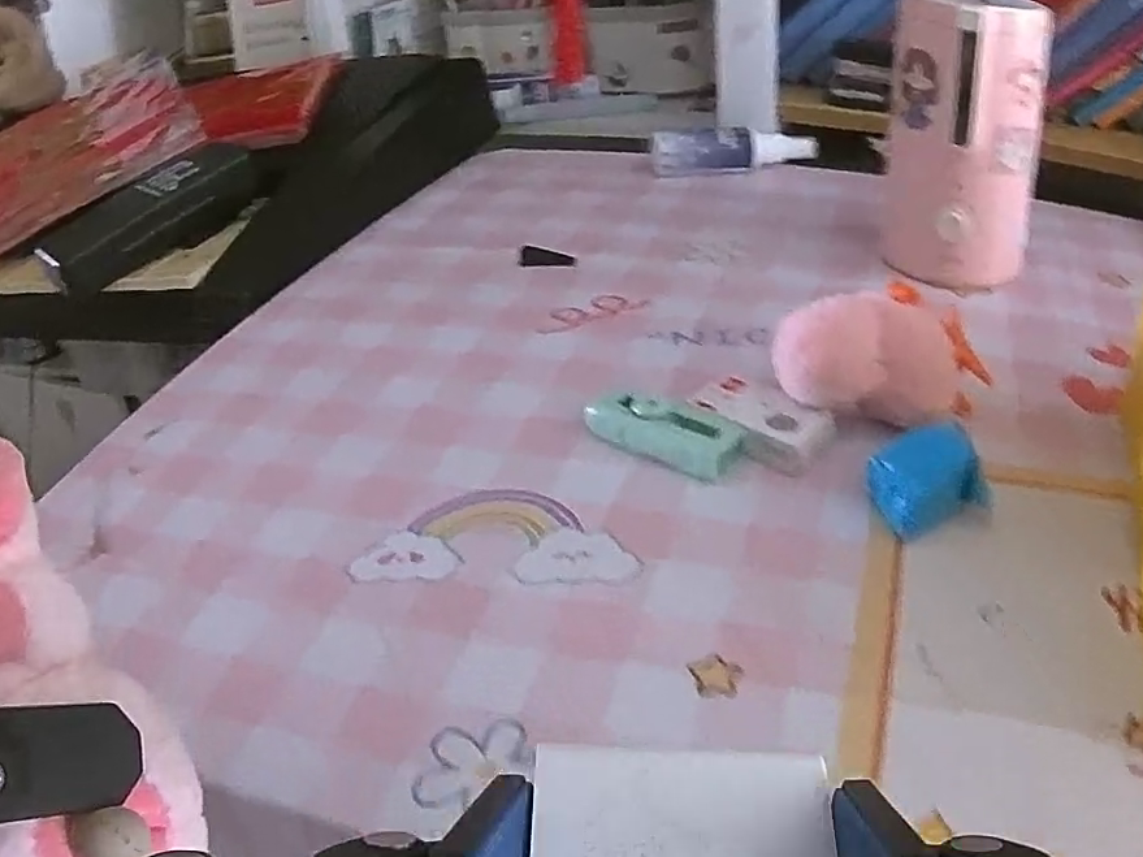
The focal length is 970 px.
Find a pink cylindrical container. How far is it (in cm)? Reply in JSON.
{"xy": [969, 55], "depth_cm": 42.6}
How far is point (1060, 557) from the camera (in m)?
0.342
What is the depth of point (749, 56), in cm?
64.2
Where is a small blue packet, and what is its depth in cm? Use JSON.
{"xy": [925, 477], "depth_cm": 34.2}
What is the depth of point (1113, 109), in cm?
65.9
